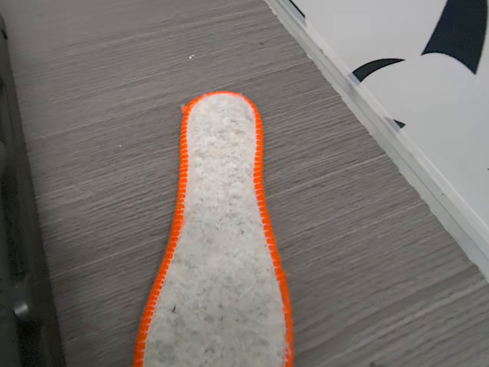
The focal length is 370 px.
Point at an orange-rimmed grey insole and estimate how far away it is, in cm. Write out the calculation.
Location: (213, 298)
Edges: (149, 295), (290, 302)
Apparent size = sqrt((290 - 149)^2 + (302 - 295)^2) = 141 px
Real size ≈ 7.2 cm
Depth = focal length * real size / apparent size = 370 * 7.2 / 141 = 18.9 cm
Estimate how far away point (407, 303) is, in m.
0.201
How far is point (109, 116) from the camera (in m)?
0.268
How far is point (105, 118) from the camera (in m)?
0.267
